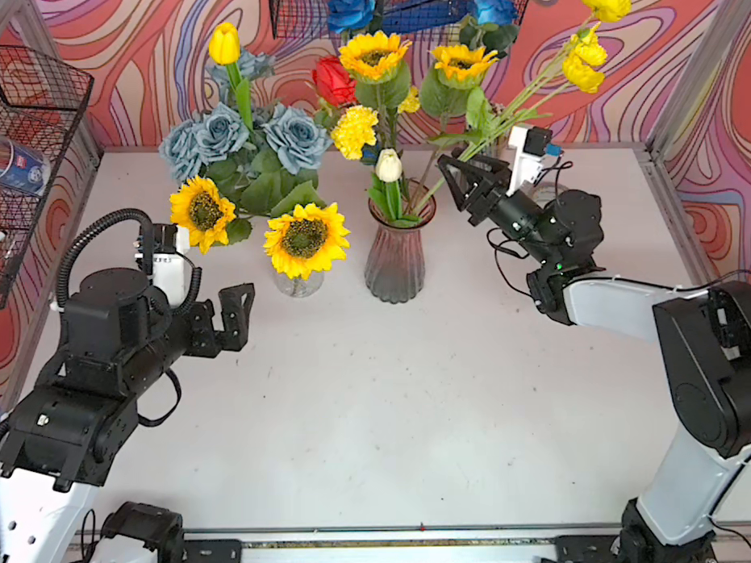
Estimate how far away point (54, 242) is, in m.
1.11
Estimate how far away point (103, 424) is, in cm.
47.0
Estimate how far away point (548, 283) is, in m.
0.73
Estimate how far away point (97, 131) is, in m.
1.21
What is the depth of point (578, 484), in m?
0.83
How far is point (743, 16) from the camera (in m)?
1.00
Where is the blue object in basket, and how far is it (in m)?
(420, 12), 0.920 m
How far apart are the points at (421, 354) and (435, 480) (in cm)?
18.5
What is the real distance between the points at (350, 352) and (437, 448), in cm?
19.3
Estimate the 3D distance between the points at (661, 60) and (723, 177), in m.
0.24
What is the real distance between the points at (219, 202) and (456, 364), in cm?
47.1
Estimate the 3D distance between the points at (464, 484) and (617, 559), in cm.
20.3
